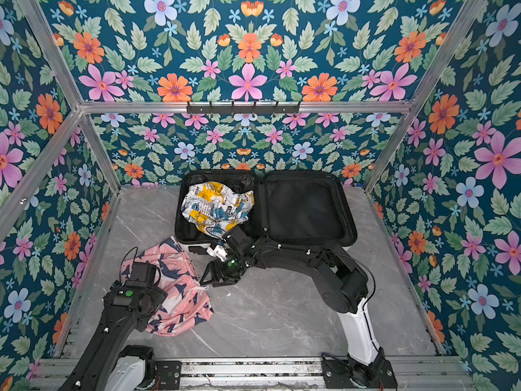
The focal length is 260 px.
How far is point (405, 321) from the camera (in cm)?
85.0
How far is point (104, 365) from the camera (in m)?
0.458
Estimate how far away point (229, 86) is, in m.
0.899
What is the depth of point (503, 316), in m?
0.663
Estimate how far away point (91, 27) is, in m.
0.763
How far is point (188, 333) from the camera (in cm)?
81.0
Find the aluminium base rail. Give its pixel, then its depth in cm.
(414, 373), 76.4 cm
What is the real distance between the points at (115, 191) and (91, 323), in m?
0.609
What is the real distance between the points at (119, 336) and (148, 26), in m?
0.812
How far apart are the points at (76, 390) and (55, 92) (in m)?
0.857
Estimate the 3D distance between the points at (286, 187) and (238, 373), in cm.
69.7
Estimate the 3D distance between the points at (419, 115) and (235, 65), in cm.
67.6
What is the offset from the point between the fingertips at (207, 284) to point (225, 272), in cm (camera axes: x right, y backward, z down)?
6.3, 6.2, -5.6
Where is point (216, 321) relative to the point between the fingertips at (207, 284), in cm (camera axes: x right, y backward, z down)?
3.2, 3.6, 11.0
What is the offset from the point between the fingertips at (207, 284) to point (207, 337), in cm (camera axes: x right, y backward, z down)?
0.5, 6.4, 14.6
